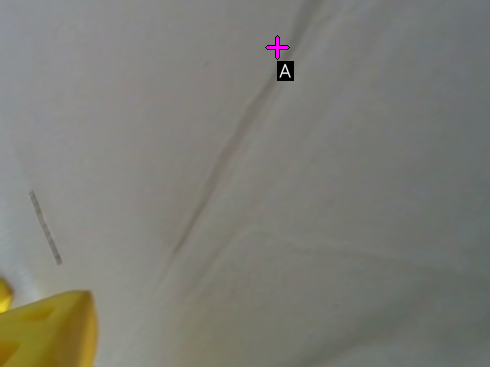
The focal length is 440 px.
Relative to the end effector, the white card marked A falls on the right.
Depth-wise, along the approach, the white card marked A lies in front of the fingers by twenty-three millimetres.
